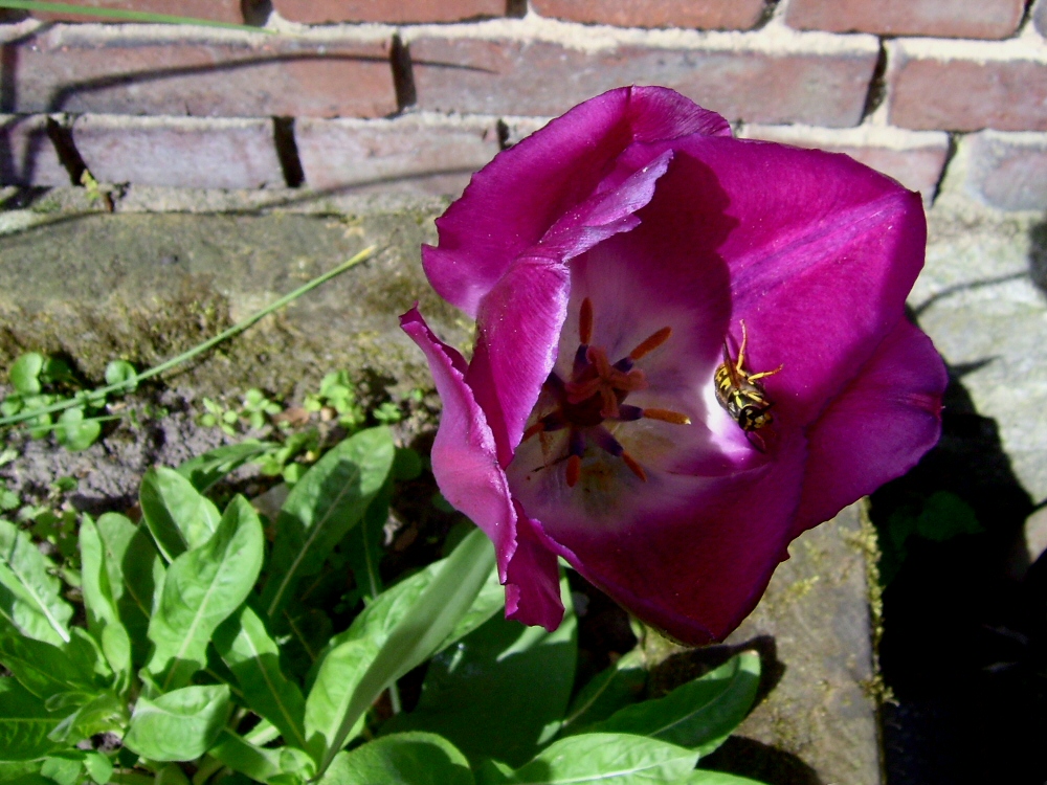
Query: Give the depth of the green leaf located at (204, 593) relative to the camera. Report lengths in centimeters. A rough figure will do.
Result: 46
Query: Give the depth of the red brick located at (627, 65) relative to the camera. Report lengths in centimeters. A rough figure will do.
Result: 60
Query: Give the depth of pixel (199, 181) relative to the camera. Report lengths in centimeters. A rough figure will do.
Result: 66
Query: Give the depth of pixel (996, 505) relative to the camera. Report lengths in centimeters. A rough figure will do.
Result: 73
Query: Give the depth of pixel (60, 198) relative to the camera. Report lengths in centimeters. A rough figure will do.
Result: 65
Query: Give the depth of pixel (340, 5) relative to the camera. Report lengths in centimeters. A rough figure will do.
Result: 58
